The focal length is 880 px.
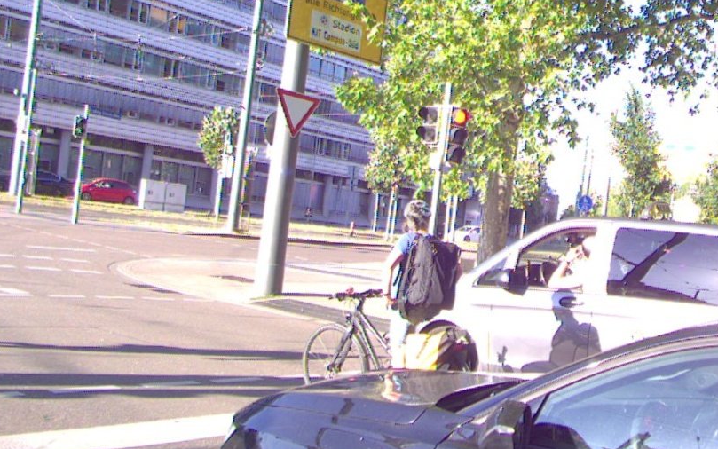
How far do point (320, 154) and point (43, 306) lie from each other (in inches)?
2726

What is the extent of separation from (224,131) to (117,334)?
41336mm

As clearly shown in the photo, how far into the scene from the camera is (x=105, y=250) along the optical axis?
2248cm

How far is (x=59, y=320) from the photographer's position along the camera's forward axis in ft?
35.4

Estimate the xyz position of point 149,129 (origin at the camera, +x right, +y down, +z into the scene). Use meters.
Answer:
(-14.64, -6.56, 69.06)

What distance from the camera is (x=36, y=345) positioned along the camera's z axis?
9.08m

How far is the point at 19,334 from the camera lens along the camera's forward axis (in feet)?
31.7

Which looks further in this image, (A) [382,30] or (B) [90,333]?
(A) [382,30]

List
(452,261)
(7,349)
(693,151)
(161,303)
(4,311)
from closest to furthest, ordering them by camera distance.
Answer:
(452,261) → (7,349) → (4,311) → (161,303) → (693,151)

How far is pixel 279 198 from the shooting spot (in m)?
78.8

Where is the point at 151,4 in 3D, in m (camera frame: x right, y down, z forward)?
(-14.28, -15.11, 68.22)

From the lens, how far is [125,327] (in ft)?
35.6

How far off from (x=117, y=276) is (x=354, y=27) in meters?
6.19

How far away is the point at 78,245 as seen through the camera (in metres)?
23.0

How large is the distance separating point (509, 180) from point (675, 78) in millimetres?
3999

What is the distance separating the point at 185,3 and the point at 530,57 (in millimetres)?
56449

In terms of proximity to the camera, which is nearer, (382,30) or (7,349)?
(7,349)

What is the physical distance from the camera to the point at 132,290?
15116mm

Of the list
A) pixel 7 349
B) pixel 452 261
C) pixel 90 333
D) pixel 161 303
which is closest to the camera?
pixel 452 261

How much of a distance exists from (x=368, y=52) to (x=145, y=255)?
30.1 feet

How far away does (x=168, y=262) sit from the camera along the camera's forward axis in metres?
21.2

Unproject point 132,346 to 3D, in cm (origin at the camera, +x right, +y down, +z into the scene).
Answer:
(-221, 120, 962)
